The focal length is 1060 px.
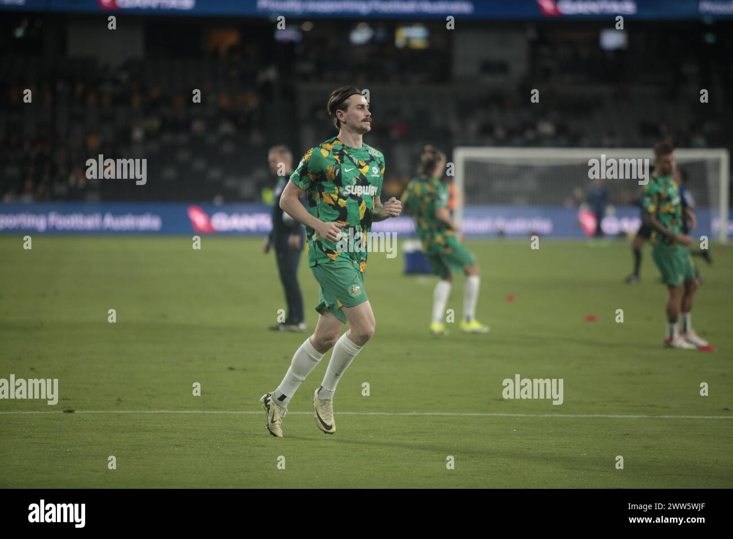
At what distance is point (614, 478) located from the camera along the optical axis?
637 cm

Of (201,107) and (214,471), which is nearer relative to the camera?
(214,471)

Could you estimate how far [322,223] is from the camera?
7.12 meters

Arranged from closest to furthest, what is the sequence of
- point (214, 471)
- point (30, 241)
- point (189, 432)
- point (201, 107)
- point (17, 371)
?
point (214, 471) → point (189, 432) → point (17, 371) → point (30, 241) → point (201, 107)

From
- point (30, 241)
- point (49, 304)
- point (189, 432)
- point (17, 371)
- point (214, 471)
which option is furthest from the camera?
point (30, 241)

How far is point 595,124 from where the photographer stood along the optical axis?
43.9 m

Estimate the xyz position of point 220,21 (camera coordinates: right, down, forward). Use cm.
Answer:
(-617, -1047, 4472)

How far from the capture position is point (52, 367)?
10.6 m

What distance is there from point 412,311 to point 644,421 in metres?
8.17

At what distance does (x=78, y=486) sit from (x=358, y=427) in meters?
2.51

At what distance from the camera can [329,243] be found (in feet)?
24.0

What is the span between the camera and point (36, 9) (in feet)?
117

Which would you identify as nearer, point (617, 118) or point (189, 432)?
point (189, 432)

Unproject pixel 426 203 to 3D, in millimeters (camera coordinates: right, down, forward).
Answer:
(752, -822, 13281)

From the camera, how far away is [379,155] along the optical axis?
7.59 meters

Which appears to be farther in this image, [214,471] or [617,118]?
[617,118]

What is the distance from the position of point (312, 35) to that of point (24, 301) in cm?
3351

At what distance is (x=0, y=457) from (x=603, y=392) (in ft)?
17.5

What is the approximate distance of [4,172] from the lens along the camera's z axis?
121 ft

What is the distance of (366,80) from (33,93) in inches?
531

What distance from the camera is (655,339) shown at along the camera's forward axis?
44.0 ft

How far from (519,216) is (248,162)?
11.0m

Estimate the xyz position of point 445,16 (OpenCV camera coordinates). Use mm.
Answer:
(2768, -8918, 37344)
